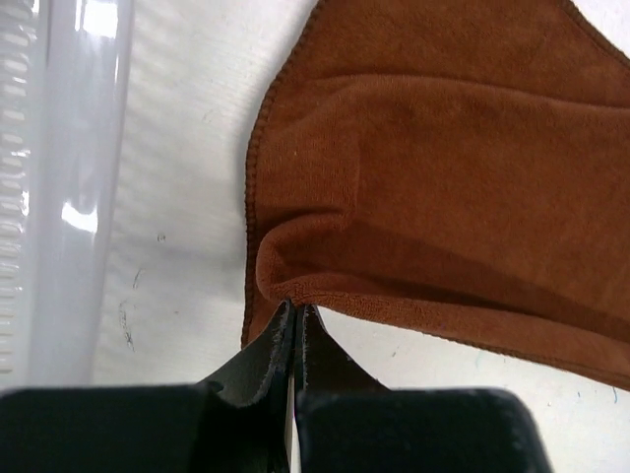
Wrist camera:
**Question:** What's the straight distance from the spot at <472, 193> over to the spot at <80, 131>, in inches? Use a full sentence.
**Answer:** From the spot at <472, 193> to the spot at <80, 131> it is 8.0 in.

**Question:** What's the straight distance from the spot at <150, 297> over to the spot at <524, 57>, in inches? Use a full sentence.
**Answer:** From the spot at <150, 297> to the spot at <524, 57> it is 9.4 in.

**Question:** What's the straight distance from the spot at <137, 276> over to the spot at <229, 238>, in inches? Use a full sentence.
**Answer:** From the spot at <137, 276> to the spot at <229, 238> it is 1.9 in.

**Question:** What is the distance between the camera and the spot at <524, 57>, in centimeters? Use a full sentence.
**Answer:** Relative to the camera, the spot at <524, 57> sits at a depth of 21.3 cm.

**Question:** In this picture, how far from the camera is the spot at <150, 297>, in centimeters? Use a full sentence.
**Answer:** The spot at <150, 297> sits 18.9 cm from the camera.

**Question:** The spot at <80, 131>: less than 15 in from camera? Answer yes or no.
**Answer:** yes

